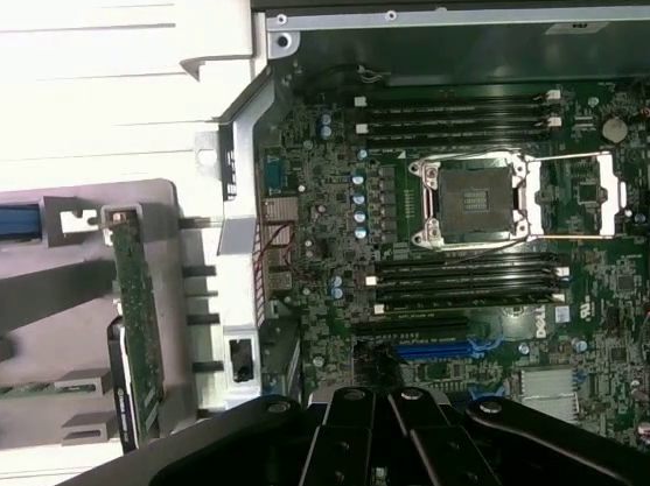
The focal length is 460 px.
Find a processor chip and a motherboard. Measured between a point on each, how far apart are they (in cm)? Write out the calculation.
Processor chip: at (476, 197), depth: about 36.0 cm
Motherboard: at (453, 240), depth: about 36.1 cm
Offset in the image plane: about 3.8 cm
Depth offset = 36.1 - 36.0 = 0.1 cm
Distance = sqrt(offset in the image plane^2 + depth offset^2) = sqrt(3.8^2 + 0.1^2) = 3.8 cm
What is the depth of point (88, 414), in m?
0.37
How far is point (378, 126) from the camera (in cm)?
35.5
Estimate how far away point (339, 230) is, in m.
0.36
